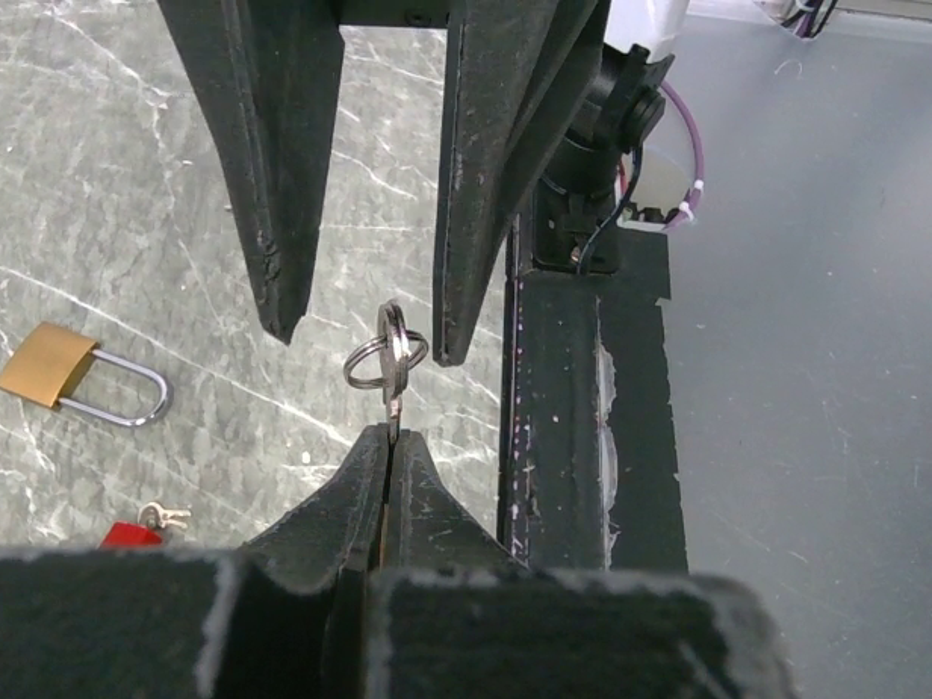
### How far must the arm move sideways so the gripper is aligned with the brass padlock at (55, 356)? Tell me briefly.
Looks like 25.8 centimetres left.

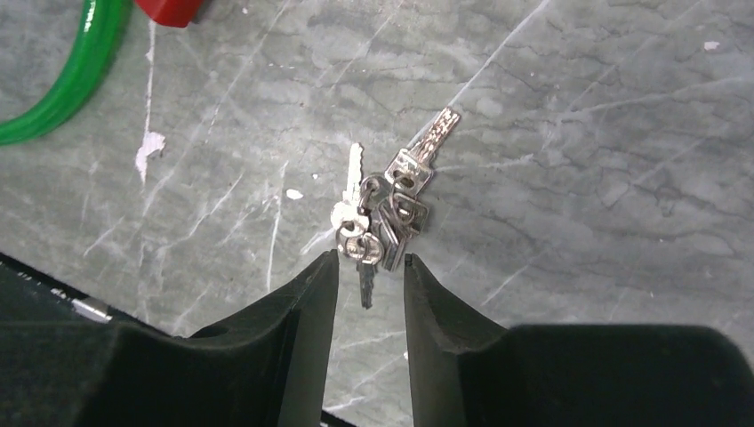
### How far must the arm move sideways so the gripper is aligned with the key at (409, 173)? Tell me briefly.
Looks like 1.7 centimetres right.

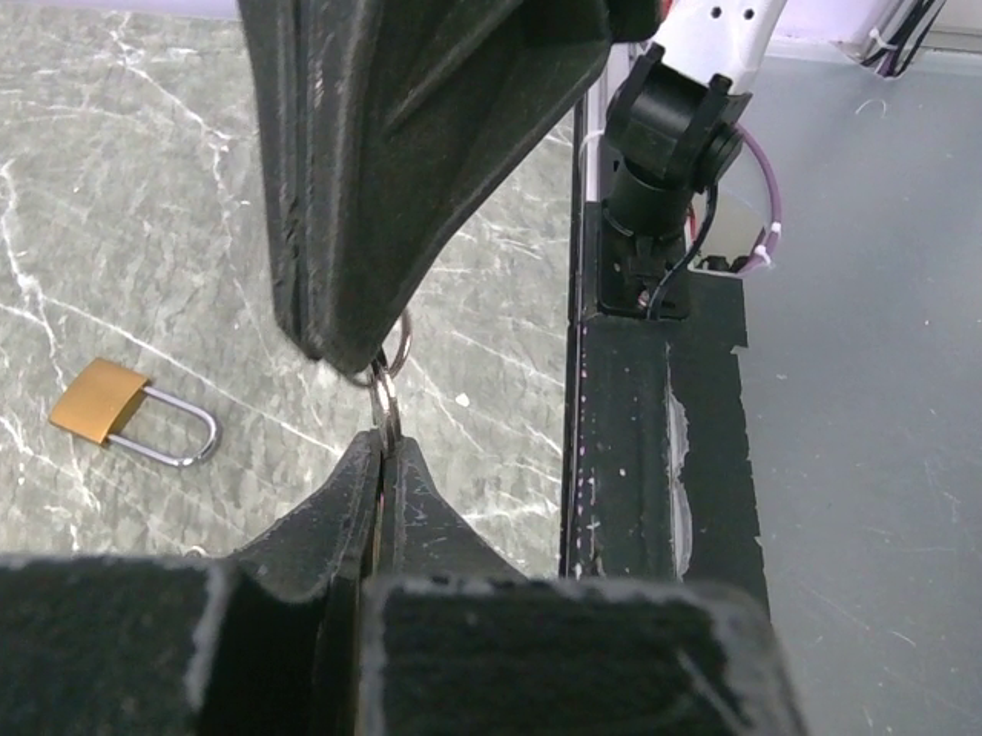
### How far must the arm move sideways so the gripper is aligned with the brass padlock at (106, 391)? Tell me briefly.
Looks like 21.4 centimetres left.

